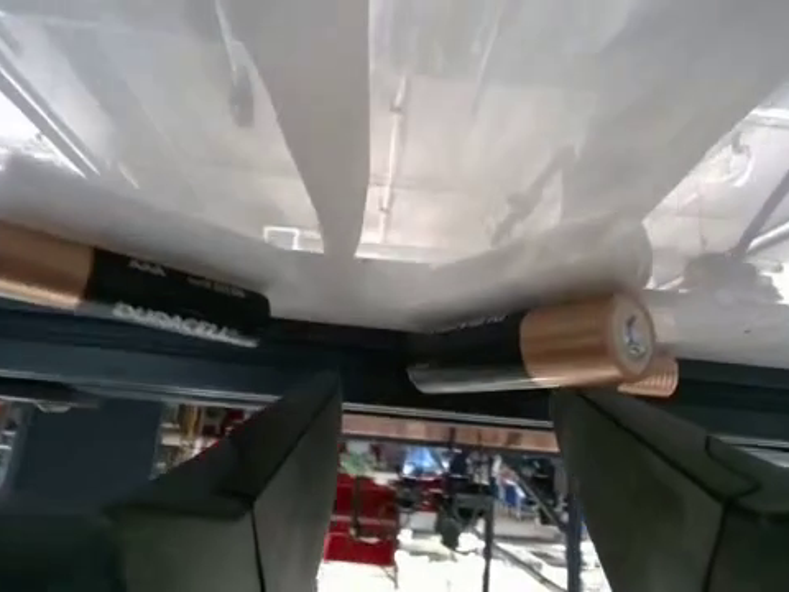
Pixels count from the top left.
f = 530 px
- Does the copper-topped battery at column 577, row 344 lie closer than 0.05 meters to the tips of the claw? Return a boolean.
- true
